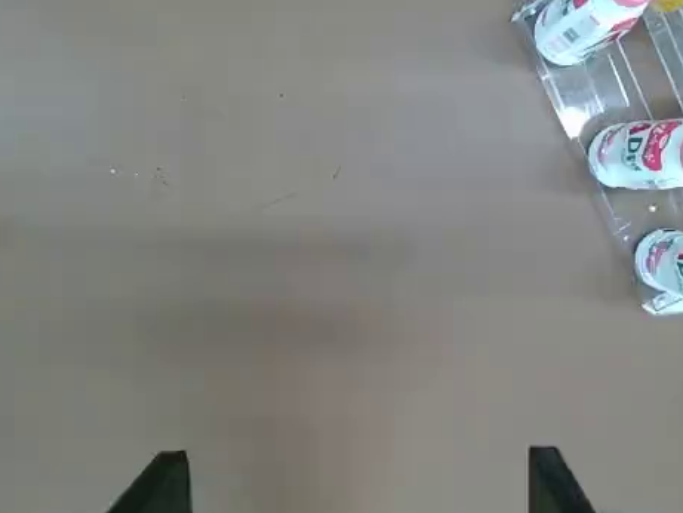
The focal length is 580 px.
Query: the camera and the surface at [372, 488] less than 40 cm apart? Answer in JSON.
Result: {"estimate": false}
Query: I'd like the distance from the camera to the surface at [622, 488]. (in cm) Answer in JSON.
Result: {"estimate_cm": 64.1}
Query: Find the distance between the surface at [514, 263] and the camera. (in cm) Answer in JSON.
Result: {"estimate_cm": 61.5}
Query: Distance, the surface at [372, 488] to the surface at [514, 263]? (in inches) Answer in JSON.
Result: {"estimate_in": 12.2}
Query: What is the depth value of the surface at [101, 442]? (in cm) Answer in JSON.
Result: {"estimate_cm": 69.5}
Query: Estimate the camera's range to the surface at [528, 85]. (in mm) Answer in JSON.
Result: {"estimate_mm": 585}
